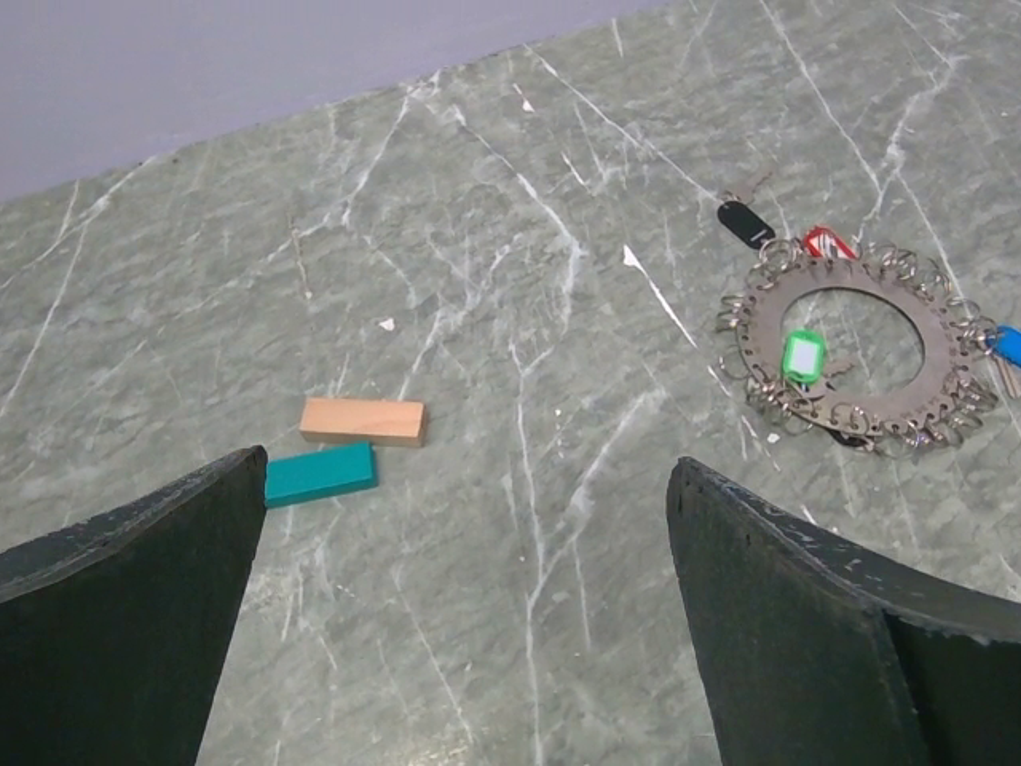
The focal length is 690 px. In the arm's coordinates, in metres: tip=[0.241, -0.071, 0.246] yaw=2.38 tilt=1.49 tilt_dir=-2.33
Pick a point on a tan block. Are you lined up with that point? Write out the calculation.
Tan block: pixel (342, 422)
Going straight down, the gripper lands at: (518, 692)
Error right in the picture: about -0.105 m
Error up in the picture: about 0.152 m
Picture right, in the arm's axes = (cos(yaw), sin(yaw)) = (cos(2.38), sin(2.38)) = (-0.724, 0.690)
Picture up, in the arm's axes = (-sin(yaw), cos(yaw)) = (-0.690, -0.724)
Move = error right * picture right + error up * picture up = -0.105 * (-0.724, 0.690) + 0.152 * (-0.690, -0.724) = (-0.029, -0.182) m
Goal = tip + move = (0.241, -0.071) + (-0.029, -0.182) = (0.212, -0.253) m
Distance to move = sqrt((-0.029)^2 + (-0.182)^2) = 0.184 m
Lined up (within 0.02 m)? 0.184 >= 0.02, so no
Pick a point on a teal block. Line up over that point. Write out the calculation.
Teal block: pixel (332, 471)
Going straight down, the gripper lands at: (518, 692)
Error right in the picture: about -0.107 m
Error up in the picture: about 0.120 m
Picture right, in the arm's axes = (cos(yaw), sin(yaw)) = (cos(2.38), sin(2.38)) = (-0.724, 0.690)
Picture up, in the arm's axes = (-sin(yaw), cos(yaw)) = (-0.690, -0.724)
Move = error right * picture right + error up * picture up = -0.107 * (-0.724, 0.690) + 0.120 * (-0.690, -0.724) = (-0.005, -0.161) m
Goal = tip + move = (0.241, -0.071) + (-0.005, -0.161) = (0.236, -0.232) m
Distance to move = sqrt((-0.005)^2 + (-0.161)^2) = 0.161 m
Lined up before moving (within 0.02 m)? 0.161 >= 0.02, so no
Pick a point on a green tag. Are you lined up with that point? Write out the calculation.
Green tag: pixel (801, 363)
Going straight down, the gripper lands at: (518, 692)
Error right in the picture: about 0.178 m
Error up in the picture: about 0.185 m
Picture right, in the arm's axes = (cos(yaw), sin(yaw)) = (cos(2.38), sin(2.38)) = (-0.724, 0.690)
Picture up, in the arm's axes = (-sin(yaw), cos(yaw)) = (-0.690, -0.724)
Move = error right * picture right + error up * picture up = 0.178 * (-0.724, 0.690) + 0.185 * (-0.690, -0.724) = (-0.257, -0.011) m
Goal = tip + move = (0.241, -0.071) + (-0.257, -0.011) = (-0.016, -0.082) m
Distance to move = sqrt((-0.257)^2 + (-0.011)^2) = 0.257 m
Lined up (within 0.02 m)? 0.257 >= 0.02, so no
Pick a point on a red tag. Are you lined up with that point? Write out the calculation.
Red tag: pixel (825, 243)
Going straight down, the gripper lands at: (518, 692)
Error right in the picture: about 0.221 m
Error up in the picture: about 0.290 m
Picture right, in the arm's axes = (cos(yaw), sin(yaw)) = (cos(2.38), sin(2.38)) = (-0.724, 0.690)
Picture up, in the arm's axes = (-sin(yaw), cos(yaw)) = (-0.690, -0.724)
Move = error right * picture right + error up * picture up = 0.221 * (-0.724, 0.690) + 0.290 * (-0.690, -0.724) = (-0.360, -0.057) m
Goal = tip + move = (0.241, -0.071) + (-0.360, -0.057) = (-0.119, -0.128) m
Distance to move = sqrt((-0.360)^2 + (-0.057)^2) = 0.364 m
Lined up (within 0.02 m)? 0.364 >= 0.02, so no
